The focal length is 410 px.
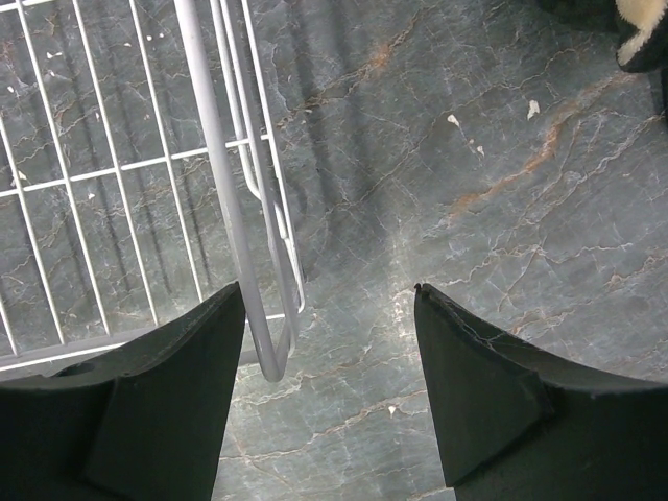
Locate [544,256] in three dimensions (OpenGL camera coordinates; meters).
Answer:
(0.131, -0.003, -0.252)

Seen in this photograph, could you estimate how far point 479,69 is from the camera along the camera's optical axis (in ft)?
0.78

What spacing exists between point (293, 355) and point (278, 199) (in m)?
0.10

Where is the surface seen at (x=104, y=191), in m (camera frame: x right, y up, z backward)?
(-0.141, 0.037, -0.249)

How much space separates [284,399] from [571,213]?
21.6 centimetres

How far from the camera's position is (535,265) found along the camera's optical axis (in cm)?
25.3

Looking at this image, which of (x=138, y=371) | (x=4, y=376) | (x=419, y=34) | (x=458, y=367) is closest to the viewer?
(x=138, y=371)

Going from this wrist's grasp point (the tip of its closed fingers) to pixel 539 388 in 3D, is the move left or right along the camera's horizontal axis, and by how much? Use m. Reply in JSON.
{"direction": "right", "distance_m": 0.033}

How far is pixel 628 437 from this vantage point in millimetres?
47

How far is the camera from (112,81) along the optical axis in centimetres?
24.0

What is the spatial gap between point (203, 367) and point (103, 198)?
0.20m

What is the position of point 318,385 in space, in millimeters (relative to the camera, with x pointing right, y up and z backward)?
(-10, -87, -265)

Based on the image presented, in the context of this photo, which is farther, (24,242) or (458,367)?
(24,242)

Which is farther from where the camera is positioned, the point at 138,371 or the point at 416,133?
the point at 416,133

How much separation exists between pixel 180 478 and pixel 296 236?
0.17 m

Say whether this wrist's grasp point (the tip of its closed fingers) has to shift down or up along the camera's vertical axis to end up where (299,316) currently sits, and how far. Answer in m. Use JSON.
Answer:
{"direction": "down", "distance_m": 0.024}

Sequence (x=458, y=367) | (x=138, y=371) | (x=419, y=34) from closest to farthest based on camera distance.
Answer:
(x=138, y=371) → (x=458, y=367) → (x=419, y=34)

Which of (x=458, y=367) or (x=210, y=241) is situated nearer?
(x=458, y=367)

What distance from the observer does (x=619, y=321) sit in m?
0.26

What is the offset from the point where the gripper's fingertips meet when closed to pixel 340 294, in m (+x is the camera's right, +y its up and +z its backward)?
(0.006, -0.010, -0.107)

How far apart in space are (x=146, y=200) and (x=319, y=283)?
118 millimetres

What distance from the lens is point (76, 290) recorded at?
25.8cm

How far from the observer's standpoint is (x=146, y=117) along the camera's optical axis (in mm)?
243

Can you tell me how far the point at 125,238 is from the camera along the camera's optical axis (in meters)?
0.25

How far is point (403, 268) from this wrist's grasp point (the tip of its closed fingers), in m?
0.11

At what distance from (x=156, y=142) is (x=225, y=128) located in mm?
44

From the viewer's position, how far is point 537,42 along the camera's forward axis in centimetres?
23.4
